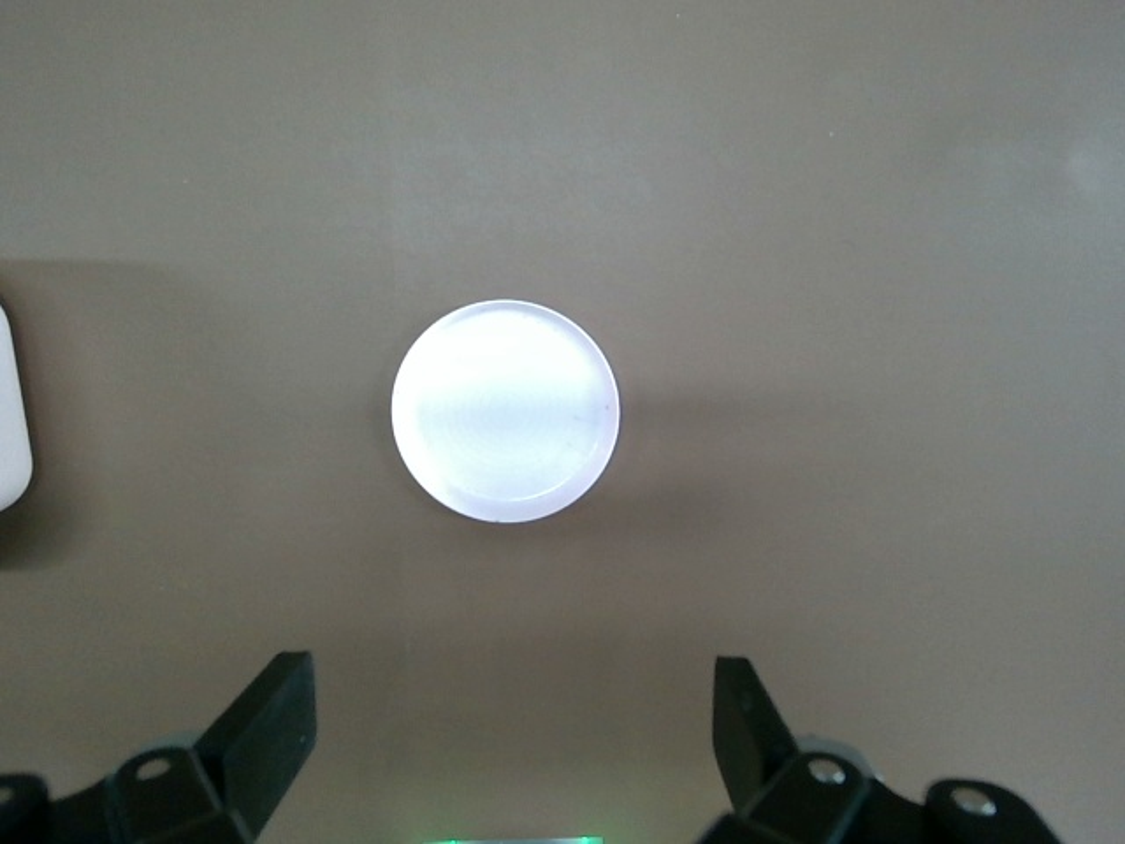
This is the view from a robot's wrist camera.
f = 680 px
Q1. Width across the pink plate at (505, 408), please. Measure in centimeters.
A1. Around 18.6 centimeters, I'd say.

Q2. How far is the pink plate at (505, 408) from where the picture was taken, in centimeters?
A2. Estimated at 57.0 centimeters.

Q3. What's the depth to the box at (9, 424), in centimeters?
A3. Its depth is about 52.6 centimeters.

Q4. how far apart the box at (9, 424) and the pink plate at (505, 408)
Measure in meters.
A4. Somewhere around 0.386 meters.

